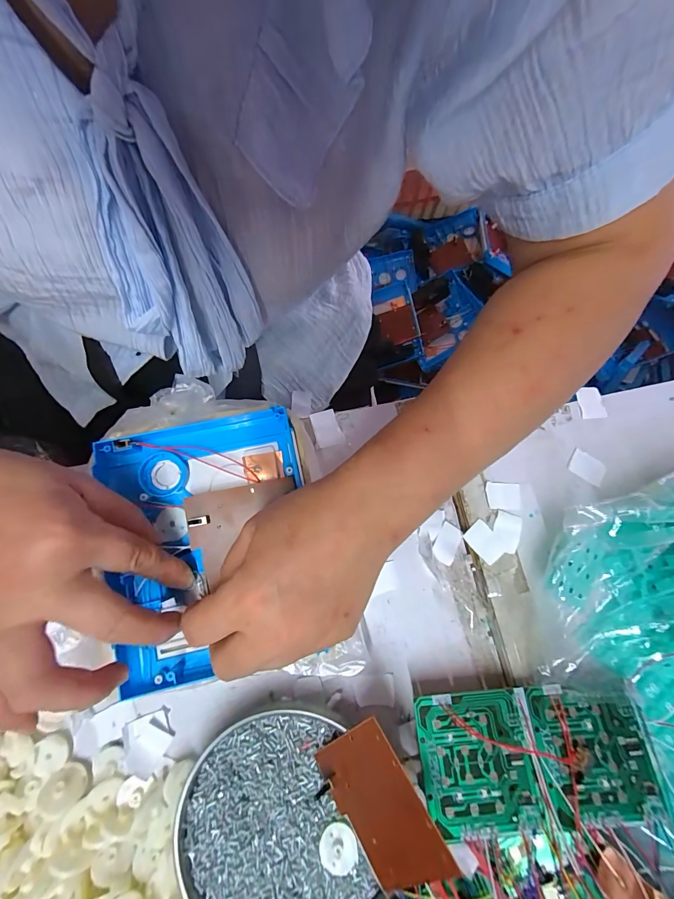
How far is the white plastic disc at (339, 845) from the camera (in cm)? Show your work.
Endpoints: (338, 821), (338, 876)
True span ~ 3.4 cm
Span in pixels = 876 - 821 = 55 px
Focal length ~ 360 px
Depth = focal length * true span / span in pixels = 360 * 3.4 / 55 = 22.3 cm
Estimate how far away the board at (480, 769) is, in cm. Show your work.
Endpoints: (472, 691), (498, 831)
True span ~ 8.9 cm
Span in pixels = sqrt((498 - 472)**2 + (831 - 691)**2) = 142 px
Depth = focal length * true span / span in pixels = 360 * 8.9 / 142 = 22.6 cm
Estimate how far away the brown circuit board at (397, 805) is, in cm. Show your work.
Endpoints: (340, 735), (424, 883)
True span ~ 9.7 cm
Span in pixels = sqrt((424 - 340)**2 + (883 - 735)**2) = 170 px
Depth = focal length * true span / span in pixels = 360 * 9.7 / 170 = 20.5 cm
